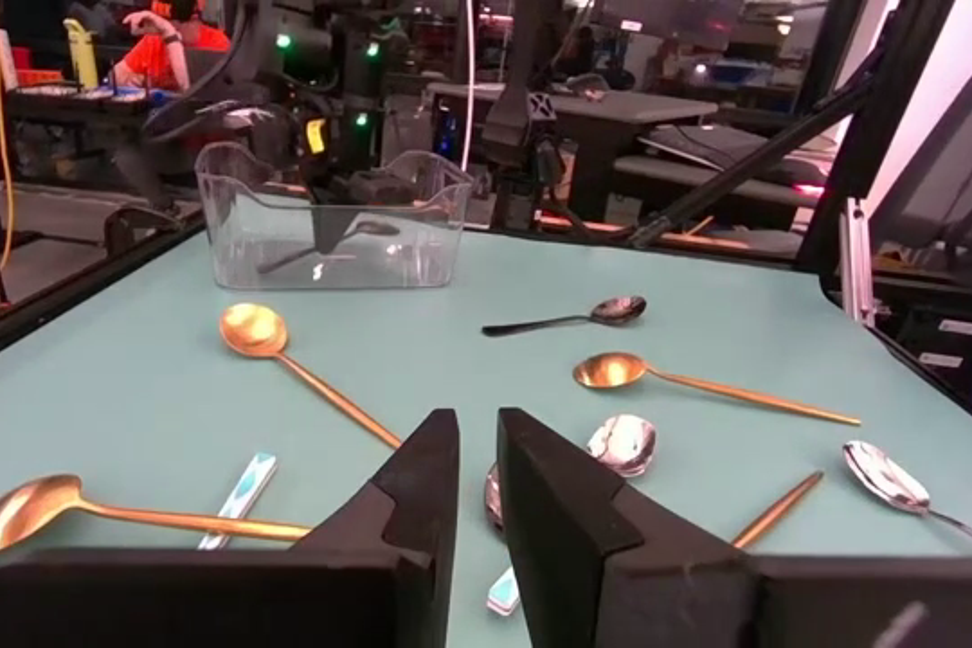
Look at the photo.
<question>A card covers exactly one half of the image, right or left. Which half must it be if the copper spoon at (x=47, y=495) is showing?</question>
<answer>right</answer>
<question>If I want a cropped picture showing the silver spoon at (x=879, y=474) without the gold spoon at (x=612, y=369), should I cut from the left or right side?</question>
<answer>left</answer>
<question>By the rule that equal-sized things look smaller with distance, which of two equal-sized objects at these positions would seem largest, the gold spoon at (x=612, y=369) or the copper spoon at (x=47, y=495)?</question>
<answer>the copper spoon</answer>
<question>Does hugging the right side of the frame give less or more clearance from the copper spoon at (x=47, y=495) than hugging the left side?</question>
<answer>more</answer>
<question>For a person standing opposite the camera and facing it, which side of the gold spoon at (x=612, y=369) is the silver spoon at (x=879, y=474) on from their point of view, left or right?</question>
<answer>left</answer>
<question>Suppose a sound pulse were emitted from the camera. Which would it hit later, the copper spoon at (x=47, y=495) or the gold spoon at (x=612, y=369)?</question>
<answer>the gold spoon</answer>
